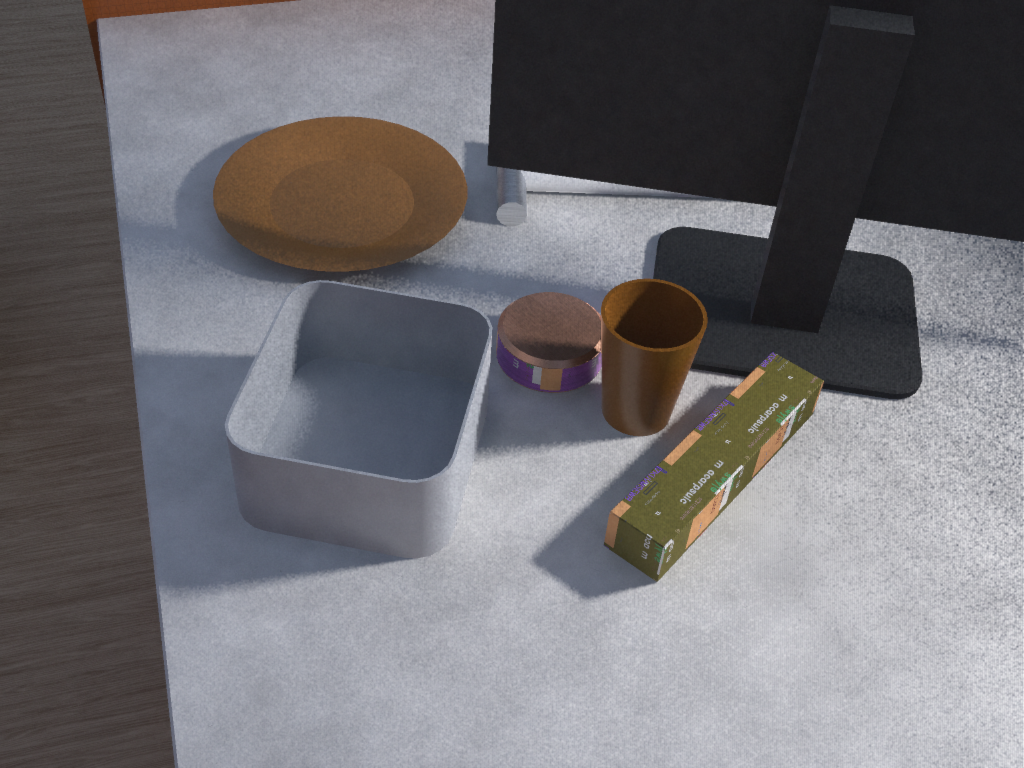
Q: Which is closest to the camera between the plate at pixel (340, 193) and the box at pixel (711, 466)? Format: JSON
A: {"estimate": "box"}
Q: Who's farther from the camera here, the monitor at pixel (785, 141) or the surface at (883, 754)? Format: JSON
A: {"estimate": "monitor at pixel (785, 141)"}
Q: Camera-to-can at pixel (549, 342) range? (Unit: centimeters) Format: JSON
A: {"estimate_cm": 94}
